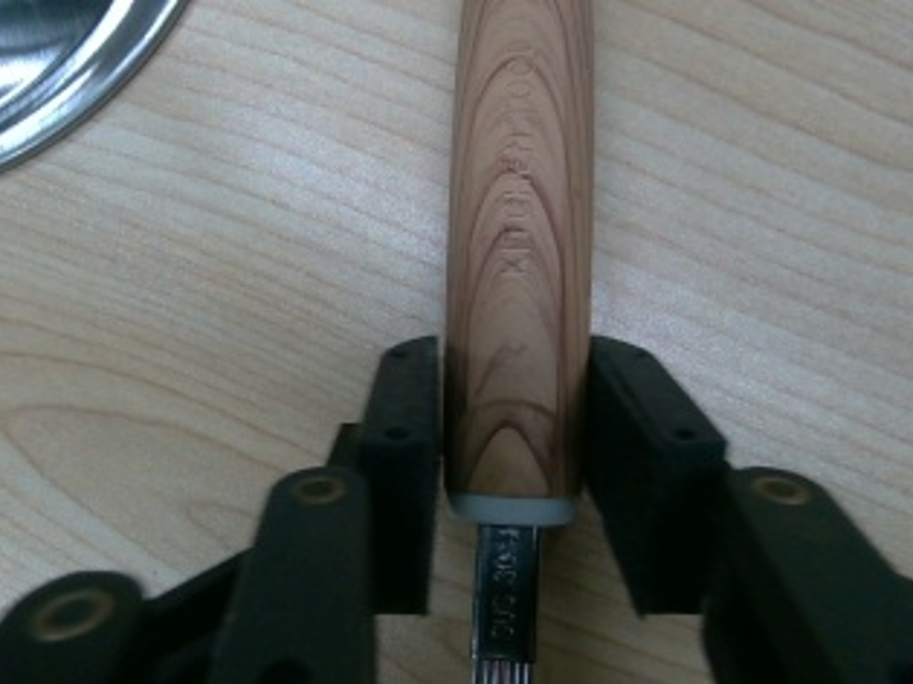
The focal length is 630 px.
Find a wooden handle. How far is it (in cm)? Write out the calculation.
Position in the image: (523, 131)
Edge pixels: (451, 246), (590, 250)
Span in pixels = sqrt((590 - 451)**2 + (250 - 246)**2) = 139 px
Actual span ~ 2.0 cm
Distance from the camera = focal length * actual span / span in pixels = 630 * 2.0 / 139 = 9.1 cm
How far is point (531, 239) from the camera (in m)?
0.086
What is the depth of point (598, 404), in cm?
8.5
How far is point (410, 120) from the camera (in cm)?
11.6
